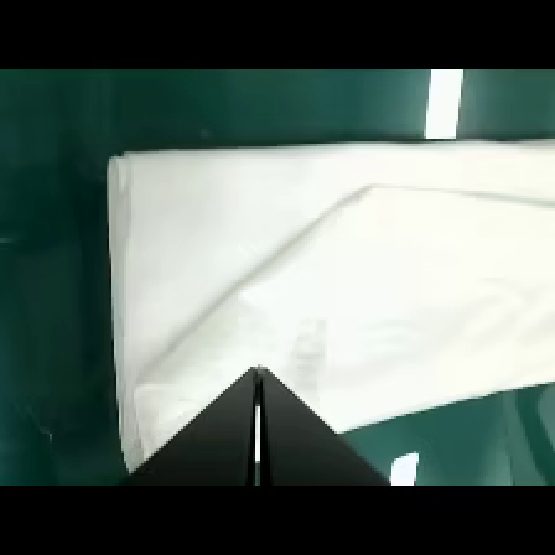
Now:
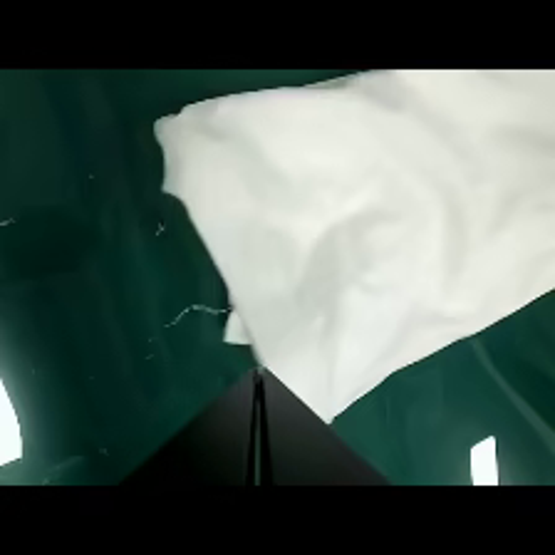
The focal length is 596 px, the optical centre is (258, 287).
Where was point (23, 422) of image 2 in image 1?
out of view
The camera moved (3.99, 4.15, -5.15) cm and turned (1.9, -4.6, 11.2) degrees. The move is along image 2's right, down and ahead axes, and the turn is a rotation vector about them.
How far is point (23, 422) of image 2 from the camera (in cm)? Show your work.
In image 1: out of view, so can't triangulate
Depth ≈ 32.9 cm
